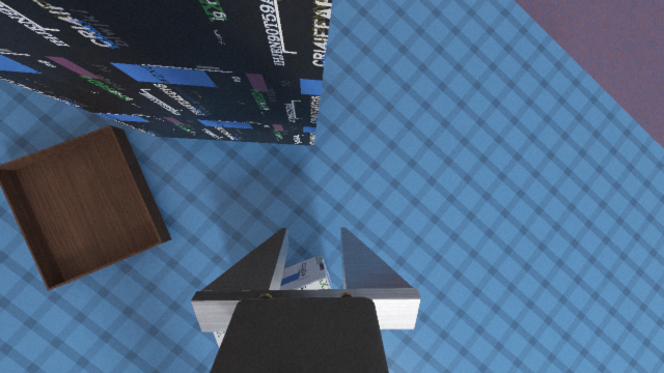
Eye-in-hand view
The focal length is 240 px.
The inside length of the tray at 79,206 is 0.115 meters.
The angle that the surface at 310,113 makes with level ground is 90°.
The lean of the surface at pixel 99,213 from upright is 90°.
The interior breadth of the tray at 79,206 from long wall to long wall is 0.099 meters.
